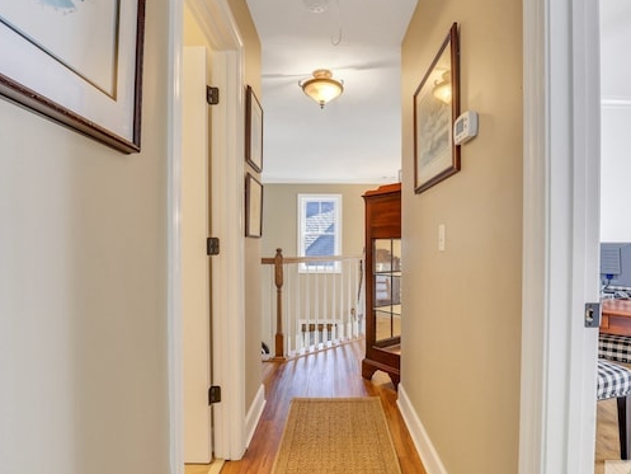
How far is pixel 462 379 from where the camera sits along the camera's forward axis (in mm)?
1327

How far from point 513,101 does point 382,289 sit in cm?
215

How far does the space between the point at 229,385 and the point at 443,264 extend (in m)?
1.20

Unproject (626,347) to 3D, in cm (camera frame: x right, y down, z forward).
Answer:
(190, 67, 209)

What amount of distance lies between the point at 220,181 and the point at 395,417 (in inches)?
71.0

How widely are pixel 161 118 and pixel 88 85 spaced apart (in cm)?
35

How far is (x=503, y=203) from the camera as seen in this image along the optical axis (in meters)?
1.03

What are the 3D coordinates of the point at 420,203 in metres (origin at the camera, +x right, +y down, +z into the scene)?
(0.59, -0.18, 1.97)

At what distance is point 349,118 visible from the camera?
152 inches

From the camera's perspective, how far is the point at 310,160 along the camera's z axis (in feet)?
18.9

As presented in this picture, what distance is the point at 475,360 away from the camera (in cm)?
123

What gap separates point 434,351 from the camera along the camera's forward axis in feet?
5.54

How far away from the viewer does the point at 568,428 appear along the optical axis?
0.83 meters

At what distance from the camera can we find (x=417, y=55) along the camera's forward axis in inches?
81.1

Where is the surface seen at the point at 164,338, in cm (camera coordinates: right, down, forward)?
(-43, 29, 103)

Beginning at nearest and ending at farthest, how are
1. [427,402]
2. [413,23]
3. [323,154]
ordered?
[427,402] → [413,23] → [323,154]

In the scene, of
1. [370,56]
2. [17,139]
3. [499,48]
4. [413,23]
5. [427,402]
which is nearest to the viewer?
[17,139]

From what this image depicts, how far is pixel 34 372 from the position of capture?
60cm

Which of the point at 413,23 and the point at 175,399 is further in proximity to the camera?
the point at 413,23

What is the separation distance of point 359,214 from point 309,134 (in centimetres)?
319

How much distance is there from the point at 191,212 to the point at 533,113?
148cm

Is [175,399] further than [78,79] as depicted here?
Yes

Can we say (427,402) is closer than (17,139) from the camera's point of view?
No
